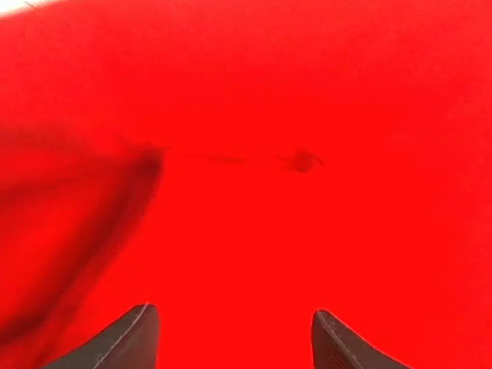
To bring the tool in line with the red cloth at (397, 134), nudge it right.
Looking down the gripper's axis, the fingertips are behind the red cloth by 12.6 centimetres.
